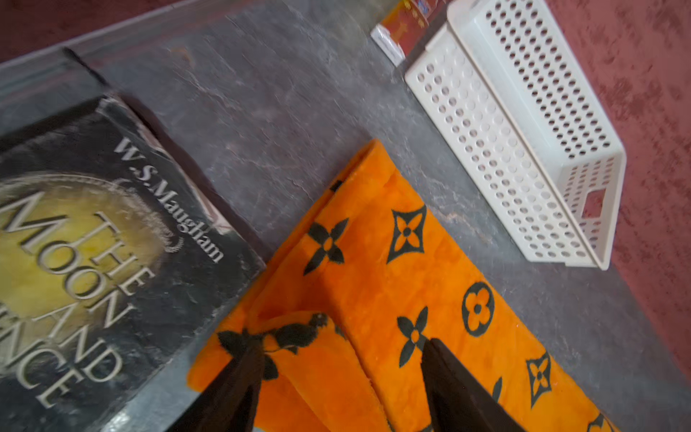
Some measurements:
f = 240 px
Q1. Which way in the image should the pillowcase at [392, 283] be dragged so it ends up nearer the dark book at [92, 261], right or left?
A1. left

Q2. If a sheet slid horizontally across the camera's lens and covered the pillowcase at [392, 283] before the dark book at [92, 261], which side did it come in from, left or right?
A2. right

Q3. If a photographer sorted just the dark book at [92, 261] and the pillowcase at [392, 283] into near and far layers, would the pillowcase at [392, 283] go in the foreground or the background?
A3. the background

